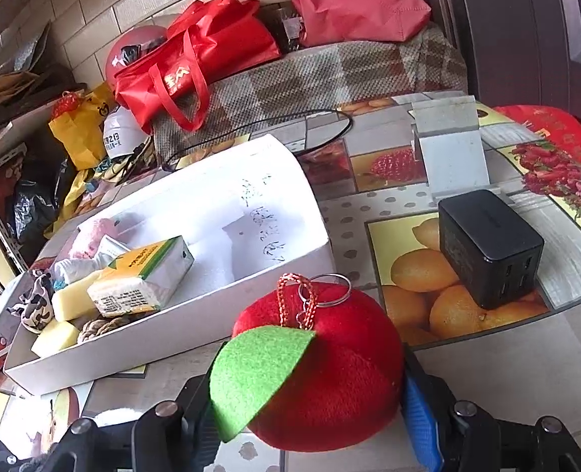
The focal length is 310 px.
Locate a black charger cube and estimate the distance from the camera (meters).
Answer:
(491, 248), 0.130 meters

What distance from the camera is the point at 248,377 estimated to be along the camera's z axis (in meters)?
0.077

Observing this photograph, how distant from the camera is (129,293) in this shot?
178 millimetres

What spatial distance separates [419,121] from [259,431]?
23.9 cm

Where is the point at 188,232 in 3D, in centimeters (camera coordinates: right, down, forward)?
(-10.6, -0.5, 31.0)

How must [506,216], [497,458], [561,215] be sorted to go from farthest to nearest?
[561,215] > [506,216] > [497,458]

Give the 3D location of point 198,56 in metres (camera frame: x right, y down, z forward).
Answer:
(-0.199, -0.383, 0.561)

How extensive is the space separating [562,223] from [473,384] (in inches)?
5.66

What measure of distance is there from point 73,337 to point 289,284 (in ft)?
0.635

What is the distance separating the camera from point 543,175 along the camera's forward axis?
0.207 m

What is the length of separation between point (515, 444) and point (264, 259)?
201 millimetres

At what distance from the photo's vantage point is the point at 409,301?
16.7 centimetres

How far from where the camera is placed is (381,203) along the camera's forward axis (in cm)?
25.6

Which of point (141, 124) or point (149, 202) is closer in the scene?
point (149, 202)

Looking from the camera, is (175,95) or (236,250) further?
(175,95)

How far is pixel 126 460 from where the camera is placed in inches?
2.30

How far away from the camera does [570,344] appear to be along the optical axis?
4.00 inches

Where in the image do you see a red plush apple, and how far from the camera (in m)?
(340,379), 0.083 m

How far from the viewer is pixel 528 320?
0.410ft

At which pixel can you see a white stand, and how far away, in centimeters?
(451, 153), 22.6 centimeters
